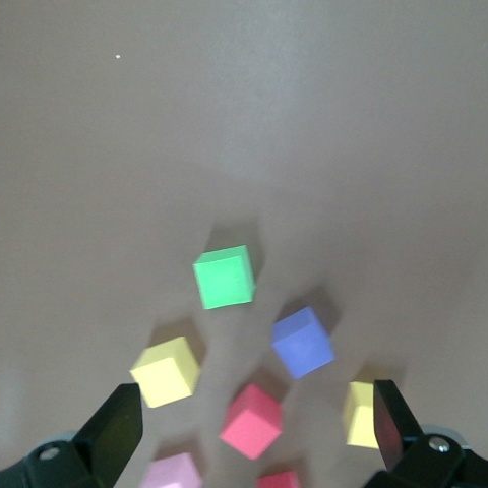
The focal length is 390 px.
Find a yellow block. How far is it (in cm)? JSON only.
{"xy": [165, 371], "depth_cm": 51.5}
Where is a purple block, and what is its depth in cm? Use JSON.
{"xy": [300, 340], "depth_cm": 50.6}
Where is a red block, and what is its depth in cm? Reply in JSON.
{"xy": [253, 419], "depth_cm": 53.2}
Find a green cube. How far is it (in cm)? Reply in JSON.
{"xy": [224, 271], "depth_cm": 48.6}
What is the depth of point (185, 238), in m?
0.537
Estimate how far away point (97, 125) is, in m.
0.503
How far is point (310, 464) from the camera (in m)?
0.622
